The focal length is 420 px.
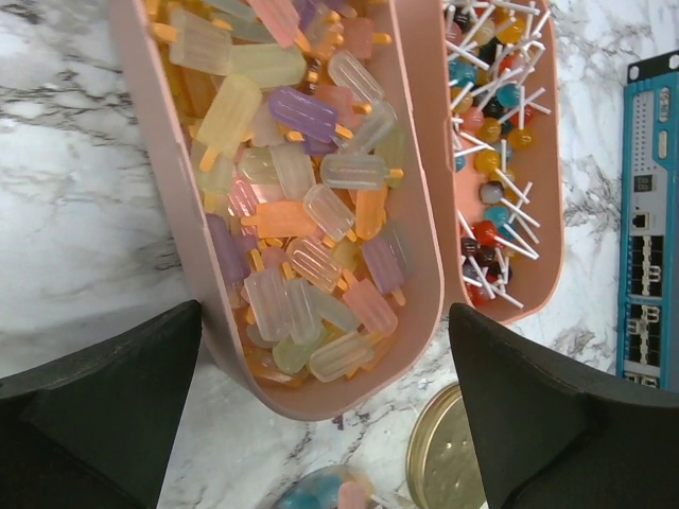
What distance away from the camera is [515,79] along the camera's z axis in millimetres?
240

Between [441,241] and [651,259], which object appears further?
[651,259]

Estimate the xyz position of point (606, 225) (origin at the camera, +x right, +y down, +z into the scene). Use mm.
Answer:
(251, -33, 393)

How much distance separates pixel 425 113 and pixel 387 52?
0.155 feet

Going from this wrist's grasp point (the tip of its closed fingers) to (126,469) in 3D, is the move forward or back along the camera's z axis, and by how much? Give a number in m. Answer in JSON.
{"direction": "back", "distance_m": 0.051}

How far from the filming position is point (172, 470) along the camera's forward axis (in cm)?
16.5

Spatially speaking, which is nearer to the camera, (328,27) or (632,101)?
(328,27)

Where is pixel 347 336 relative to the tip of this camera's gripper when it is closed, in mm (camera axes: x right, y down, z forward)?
(8, 12, 15)

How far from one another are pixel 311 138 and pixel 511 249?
0.560 feet

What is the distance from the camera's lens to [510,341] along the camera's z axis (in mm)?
104

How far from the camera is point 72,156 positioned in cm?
14.2

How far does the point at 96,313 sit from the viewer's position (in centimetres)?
14.7

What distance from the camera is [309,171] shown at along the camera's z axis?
0.157 m

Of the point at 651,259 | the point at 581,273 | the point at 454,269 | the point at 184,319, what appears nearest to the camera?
the point at 184,319

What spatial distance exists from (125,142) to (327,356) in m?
0.110

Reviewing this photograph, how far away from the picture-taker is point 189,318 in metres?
0.137

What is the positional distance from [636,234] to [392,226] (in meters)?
0.350

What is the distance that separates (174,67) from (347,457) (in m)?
0.195

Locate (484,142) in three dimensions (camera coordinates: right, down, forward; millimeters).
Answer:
(87, -73, 257)

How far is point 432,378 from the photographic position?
0.255 m

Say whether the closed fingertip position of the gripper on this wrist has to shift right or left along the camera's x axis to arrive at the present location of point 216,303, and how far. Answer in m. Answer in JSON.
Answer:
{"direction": "left", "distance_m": 0.033}

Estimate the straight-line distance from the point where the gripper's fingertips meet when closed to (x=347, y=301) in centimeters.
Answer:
1.9

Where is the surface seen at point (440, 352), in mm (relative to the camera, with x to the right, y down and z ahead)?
(61, 58, 258)

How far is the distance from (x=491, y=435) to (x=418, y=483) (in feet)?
0.510

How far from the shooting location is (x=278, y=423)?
19.3 cm

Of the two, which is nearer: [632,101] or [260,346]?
[260,346]

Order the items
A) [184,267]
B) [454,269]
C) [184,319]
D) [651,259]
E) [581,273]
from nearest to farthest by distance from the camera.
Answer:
[184,319], [184,267], [454,269], [581,273], [651,259]
